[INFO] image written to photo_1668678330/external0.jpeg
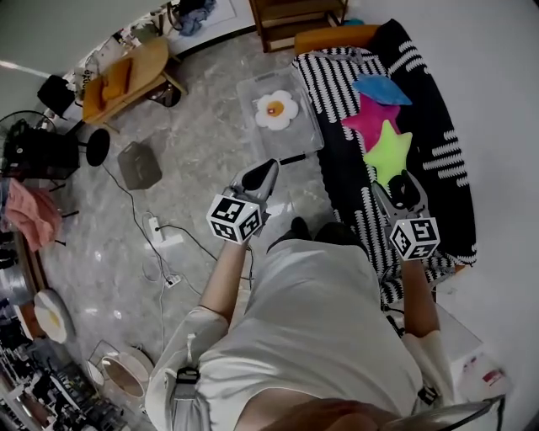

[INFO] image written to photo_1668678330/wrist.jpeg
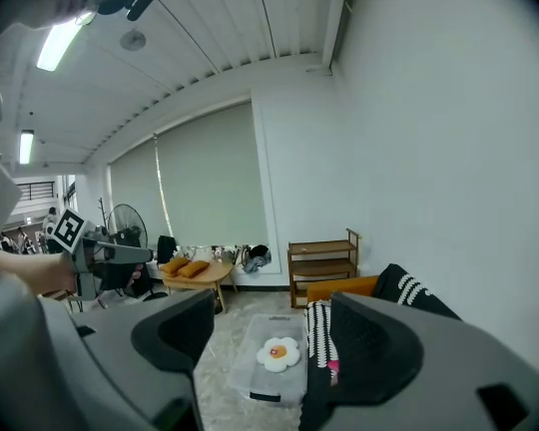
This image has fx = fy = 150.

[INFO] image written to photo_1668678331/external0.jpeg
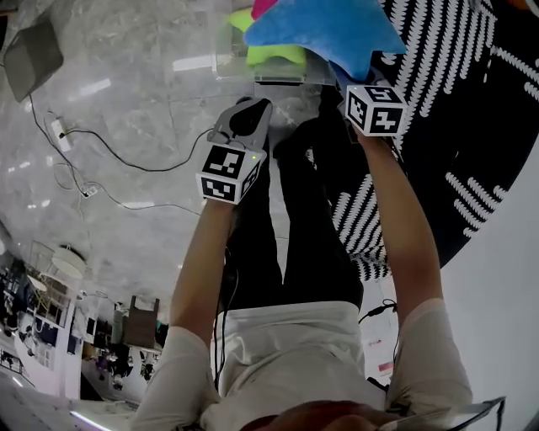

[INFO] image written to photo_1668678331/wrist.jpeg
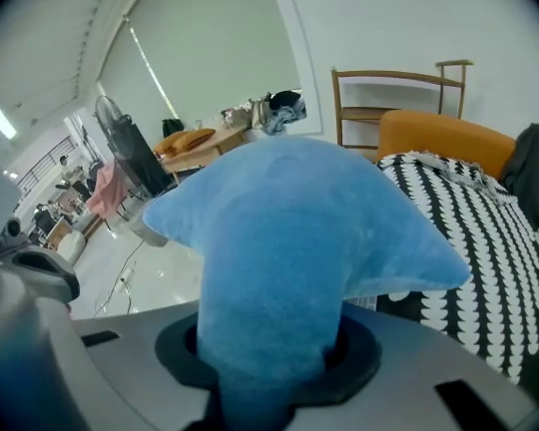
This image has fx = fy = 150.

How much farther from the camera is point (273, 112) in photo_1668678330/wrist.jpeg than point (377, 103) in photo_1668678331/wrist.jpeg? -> 0.92 m
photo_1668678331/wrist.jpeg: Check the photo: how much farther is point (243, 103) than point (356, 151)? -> 0.24 m
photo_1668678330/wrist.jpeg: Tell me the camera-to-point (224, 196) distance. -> 2.03 m
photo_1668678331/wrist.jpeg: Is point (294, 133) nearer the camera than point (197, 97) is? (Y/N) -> Y
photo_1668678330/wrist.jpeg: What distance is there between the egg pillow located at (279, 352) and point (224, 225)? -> 1.66 m
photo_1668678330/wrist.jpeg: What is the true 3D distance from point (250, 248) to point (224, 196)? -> 0.79 m
